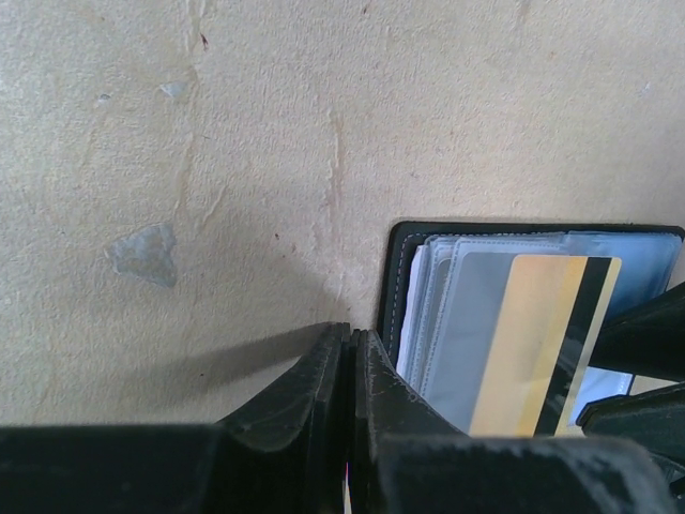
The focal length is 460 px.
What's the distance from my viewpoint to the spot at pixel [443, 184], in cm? Roughly 15.0 centimeters from the viewpoint.
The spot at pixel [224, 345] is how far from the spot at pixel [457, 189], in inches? Around 3.5 inches, point to point.
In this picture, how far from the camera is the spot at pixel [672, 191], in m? It's about 0.201 meters away.
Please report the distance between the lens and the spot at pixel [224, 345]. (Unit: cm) Its depth is about 13.9 centimeters.
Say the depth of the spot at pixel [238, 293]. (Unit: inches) It's about 5.3 inches away.
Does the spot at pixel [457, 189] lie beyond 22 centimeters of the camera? No
